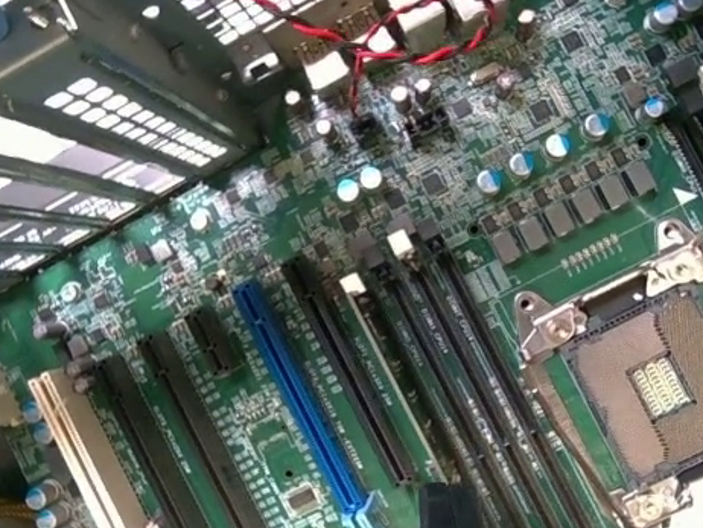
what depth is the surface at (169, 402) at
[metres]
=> 0.229 m
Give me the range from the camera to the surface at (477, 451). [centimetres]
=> 20.9 cm
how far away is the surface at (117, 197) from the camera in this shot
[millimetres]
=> 209 mm
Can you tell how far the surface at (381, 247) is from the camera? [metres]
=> 0.210 m
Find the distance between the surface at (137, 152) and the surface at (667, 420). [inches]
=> 7.7 in
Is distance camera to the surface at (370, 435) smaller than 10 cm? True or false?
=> False
